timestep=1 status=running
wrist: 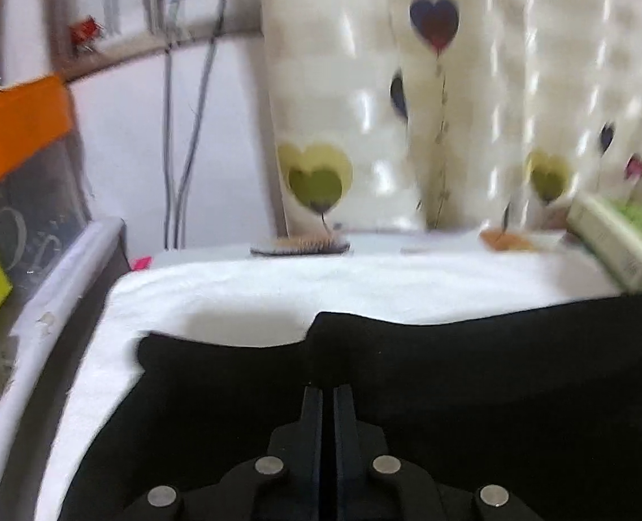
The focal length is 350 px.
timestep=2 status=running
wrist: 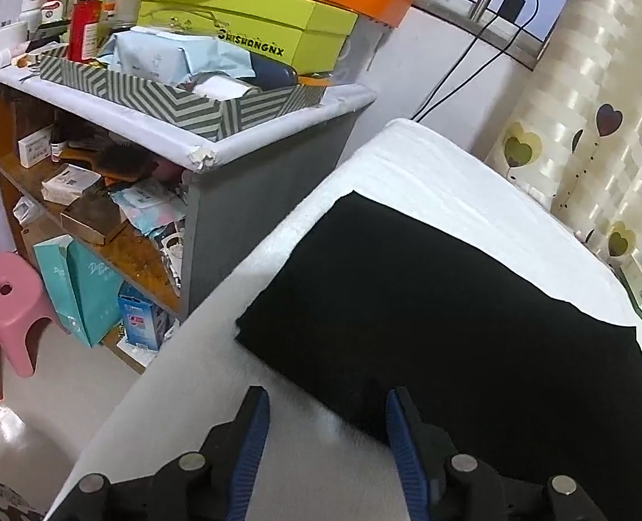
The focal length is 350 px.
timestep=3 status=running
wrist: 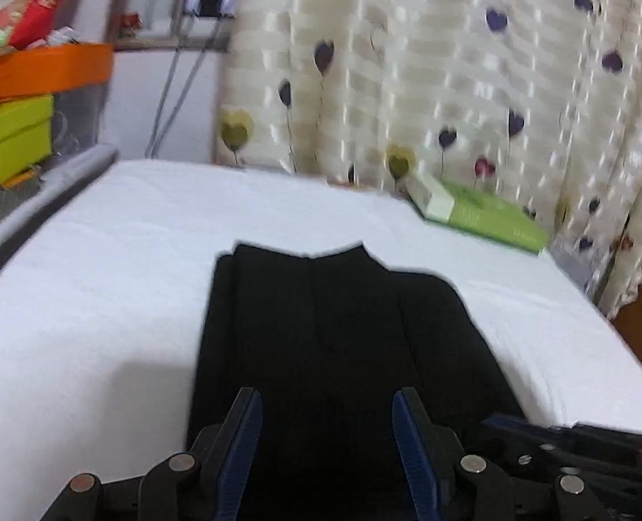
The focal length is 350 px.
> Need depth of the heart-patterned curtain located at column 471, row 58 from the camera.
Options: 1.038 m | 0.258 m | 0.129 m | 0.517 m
0.517 m
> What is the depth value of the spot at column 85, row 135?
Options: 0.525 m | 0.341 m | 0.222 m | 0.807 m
0.525 m
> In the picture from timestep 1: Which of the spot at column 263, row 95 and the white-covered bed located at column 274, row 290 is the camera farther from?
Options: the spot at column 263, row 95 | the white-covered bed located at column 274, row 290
the spot at column 263, row 95
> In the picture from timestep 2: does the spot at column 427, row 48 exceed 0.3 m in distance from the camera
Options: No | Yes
Yes
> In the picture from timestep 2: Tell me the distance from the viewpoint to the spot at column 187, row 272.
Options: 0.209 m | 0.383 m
0.383 m
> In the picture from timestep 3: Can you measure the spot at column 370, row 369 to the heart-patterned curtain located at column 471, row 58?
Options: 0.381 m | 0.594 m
0.594 m
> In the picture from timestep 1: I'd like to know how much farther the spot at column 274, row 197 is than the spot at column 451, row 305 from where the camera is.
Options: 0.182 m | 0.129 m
0.182 m
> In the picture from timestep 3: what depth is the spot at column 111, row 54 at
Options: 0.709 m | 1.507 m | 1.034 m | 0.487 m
0.487 m
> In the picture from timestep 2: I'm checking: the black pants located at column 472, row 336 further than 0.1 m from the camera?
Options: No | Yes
Yes
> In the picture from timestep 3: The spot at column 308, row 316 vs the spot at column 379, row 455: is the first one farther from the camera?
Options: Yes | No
Yes
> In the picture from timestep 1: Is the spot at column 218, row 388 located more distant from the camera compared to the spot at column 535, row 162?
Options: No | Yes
No
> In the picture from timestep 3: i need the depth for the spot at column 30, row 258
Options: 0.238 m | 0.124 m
0.238 m
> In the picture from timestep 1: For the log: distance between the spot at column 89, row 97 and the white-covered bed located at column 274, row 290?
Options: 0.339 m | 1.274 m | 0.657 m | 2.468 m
0.339 m
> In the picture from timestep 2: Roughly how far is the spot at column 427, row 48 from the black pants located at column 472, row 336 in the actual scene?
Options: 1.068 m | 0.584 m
0.584 m
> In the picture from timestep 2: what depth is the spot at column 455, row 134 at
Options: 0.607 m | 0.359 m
0.607 m
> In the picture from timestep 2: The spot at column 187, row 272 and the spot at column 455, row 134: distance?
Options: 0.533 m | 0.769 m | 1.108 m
0.533 m
